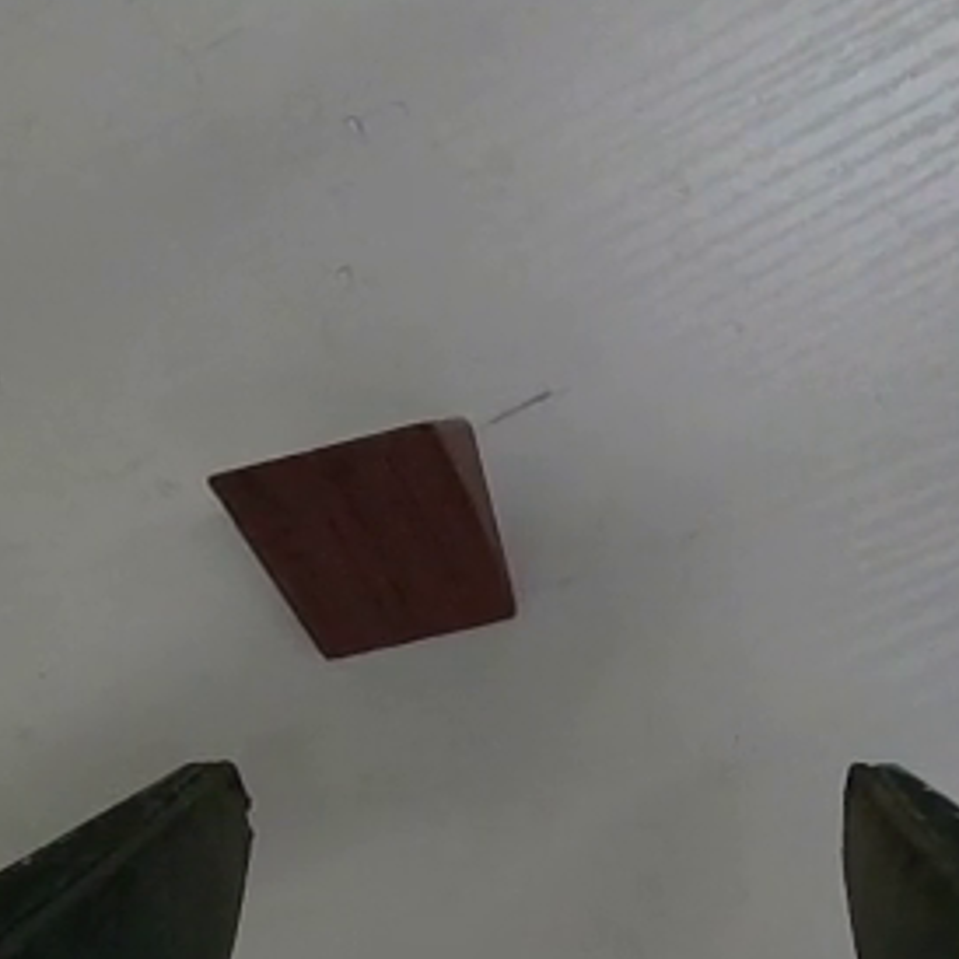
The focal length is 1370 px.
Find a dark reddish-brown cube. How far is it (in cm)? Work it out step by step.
Location: (372, 533)
Edge pixels: (269, 569), (493, 513)
Size in the image = √((493 - 269)² + (569 - 513)²) = 231 px
Actual size ≈ 3.1 cm
Distance = focal length × actual size / size in the image = 1370 × 3.1 / 231 = 18.4 cm
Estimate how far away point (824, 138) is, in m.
0.181
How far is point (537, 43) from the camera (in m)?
0.181
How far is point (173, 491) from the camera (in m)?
0.195
